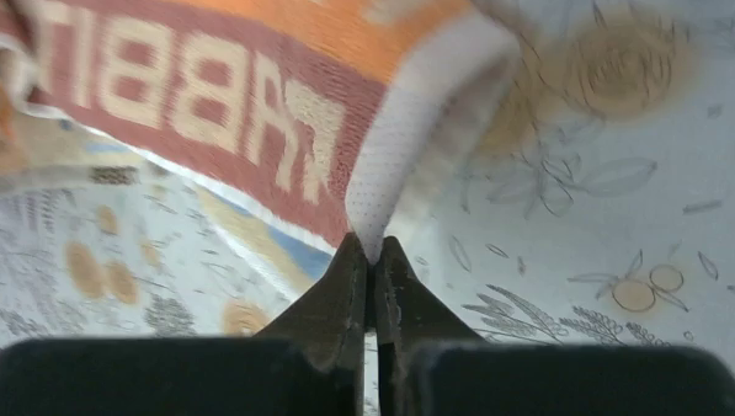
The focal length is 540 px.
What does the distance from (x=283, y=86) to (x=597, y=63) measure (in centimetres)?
9.7

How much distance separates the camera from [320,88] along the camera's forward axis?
161mm

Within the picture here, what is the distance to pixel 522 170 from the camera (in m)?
0.17

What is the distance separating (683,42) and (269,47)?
0.12 meters

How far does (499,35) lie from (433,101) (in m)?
0.03

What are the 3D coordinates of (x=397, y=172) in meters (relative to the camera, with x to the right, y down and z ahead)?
(0.007, -0.009, 0.134)

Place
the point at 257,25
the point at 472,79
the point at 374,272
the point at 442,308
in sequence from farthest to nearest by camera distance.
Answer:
the point at 257,25 > the point at 472,79 > the point at 374,272 > the point at 442,308

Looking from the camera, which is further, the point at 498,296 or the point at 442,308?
the point at 498,296

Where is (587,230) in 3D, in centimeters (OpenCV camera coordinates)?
(6.6, 0.7, 15.9)

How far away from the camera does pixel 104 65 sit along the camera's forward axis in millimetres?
221

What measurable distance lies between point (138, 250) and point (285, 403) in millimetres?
290

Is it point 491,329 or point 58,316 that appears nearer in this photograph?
point 491,329

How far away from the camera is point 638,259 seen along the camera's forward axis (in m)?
0.15

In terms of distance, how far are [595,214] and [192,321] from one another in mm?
219

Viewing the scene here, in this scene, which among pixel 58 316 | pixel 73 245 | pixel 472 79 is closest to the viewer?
pixel 472 79

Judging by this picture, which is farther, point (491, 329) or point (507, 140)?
point (491, 329)

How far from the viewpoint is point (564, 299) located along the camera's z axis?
0.17 m

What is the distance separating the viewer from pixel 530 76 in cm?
15.4

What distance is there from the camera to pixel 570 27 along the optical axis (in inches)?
5.65

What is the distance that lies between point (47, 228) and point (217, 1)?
0.789ft

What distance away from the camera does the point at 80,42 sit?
0.736 feet

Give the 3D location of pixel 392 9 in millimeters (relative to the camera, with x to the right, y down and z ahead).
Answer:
(7, -54, 142)

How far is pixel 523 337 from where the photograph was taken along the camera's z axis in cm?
18.3
